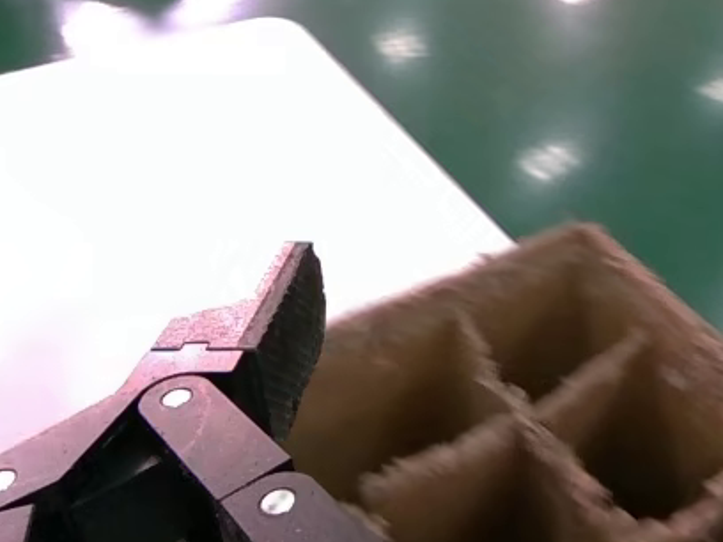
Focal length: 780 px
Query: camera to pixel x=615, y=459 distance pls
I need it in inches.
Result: 18 inches
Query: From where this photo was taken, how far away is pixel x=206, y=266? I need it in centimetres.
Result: 83 centimetres
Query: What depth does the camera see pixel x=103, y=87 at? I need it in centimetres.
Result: 106 centimetres
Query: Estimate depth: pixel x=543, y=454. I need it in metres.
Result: 0.37 metres
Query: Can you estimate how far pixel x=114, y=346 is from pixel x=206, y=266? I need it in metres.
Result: 0.12 metres
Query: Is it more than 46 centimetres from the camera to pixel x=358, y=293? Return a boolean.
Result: True
